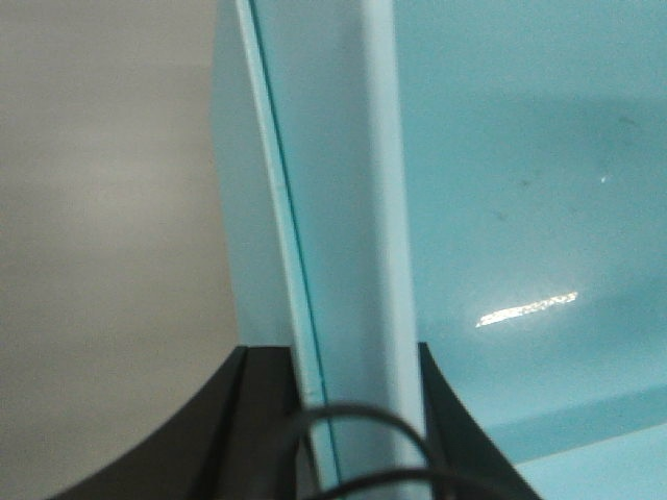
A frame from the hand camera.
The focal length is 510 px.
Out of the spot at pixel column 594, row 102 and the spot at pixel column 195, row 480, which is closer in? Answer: the spot at pixel column 195, row 480
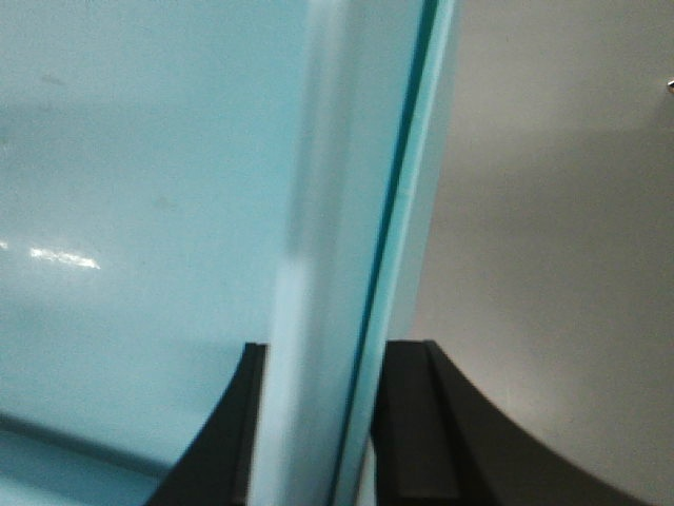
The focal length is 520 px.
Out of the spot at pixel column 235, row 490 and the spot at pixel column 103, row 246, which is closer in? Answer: the spot at pixel column 235, row 490
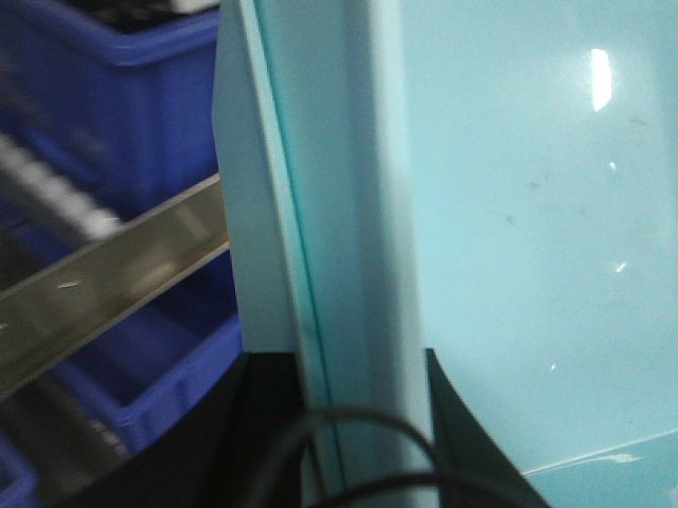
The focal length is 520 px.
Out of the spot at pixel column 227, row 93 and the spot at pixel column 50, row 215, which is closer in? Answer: the spot at pixel column 227, row 93
